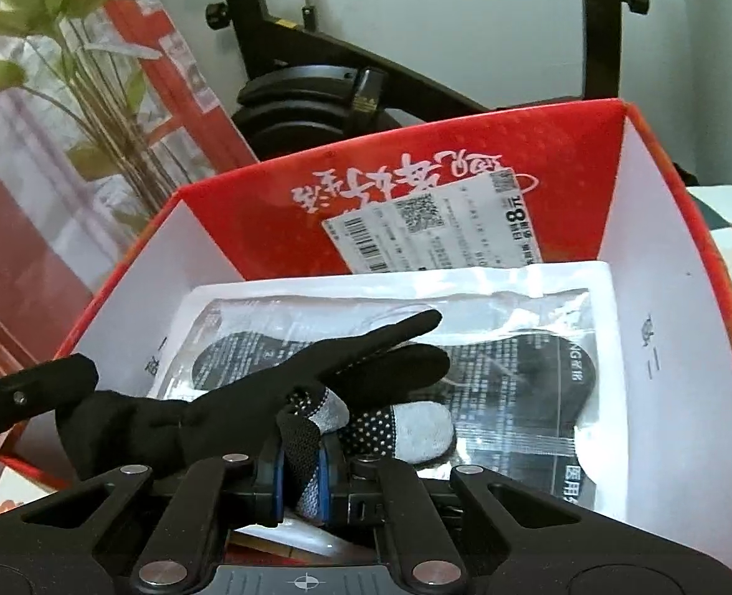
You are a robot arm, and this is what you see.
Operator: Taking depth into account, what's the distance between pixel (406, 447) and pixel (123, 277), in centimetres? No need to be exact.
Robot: ~20 cm
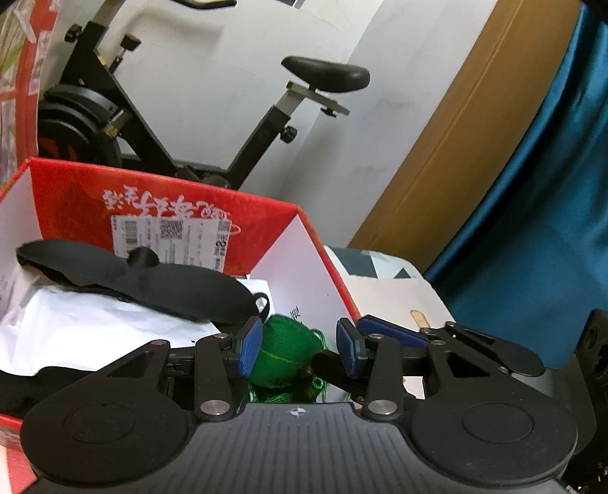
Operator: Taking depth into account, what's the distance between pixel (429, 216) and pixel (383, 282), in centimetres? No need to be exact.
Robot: ~30 cm
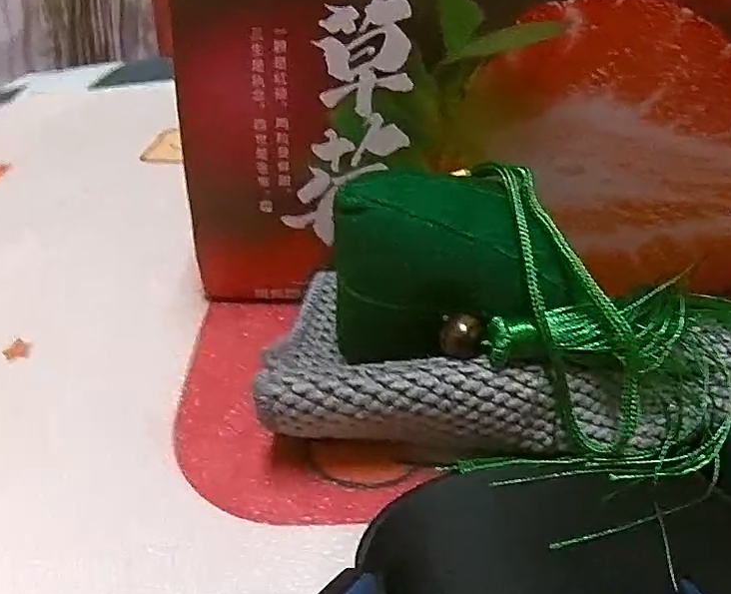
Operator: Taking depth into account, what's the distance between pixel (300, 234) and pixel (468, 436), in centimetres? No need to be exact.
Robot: ~9 cm
